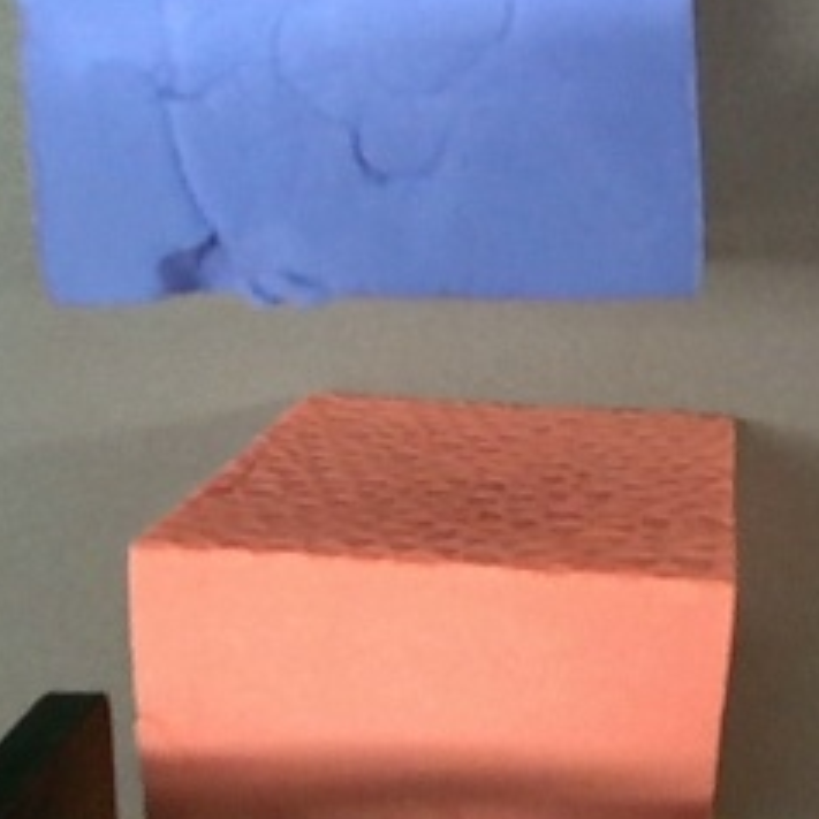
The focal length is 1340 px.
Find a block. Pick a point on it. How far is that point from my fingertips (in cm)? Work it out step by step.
Where the fingertips would meet: at (510, 780), depth ≈ 16.4 cm
Block: at (433, 630), depth ≈ 12.5 cm
Forward = object depth - fingertip depth = 12.5 - 16.4 = -3.9 cm
Right of the fingertips ≈ -0.5 cm
Down from the fingertips ≈ -2.9 cm
Straight-line distance = sqrt(forward^2 + right^2 + down^2) = sqrt((-3.9)^2 + (-0.5)^2 + (-2.9)^2) = 4.9 cm
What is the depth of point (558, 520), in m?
0.138
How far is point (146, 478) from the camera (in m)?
0.189
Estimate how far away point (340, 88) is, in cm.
11.9
